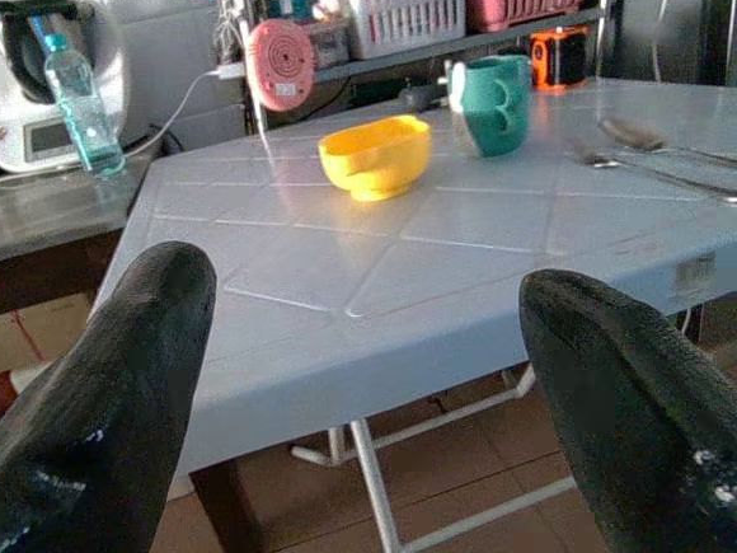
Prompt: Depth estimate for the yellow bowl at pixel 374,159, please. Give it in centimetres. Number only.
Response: 42.0

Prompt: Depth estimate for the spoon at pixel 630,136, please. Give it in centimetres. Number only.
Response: 45.6

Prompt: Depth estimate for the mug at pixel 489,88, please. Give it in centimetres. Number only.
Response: 47.1

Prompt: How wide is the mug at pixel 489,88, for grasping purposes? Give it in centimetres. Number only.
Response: 7.1

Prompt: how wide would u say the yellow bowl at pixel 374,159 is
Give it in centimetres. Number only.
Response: 9.3

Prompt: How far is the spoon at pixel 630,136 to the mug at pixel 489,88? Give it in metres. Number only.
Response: 0.131

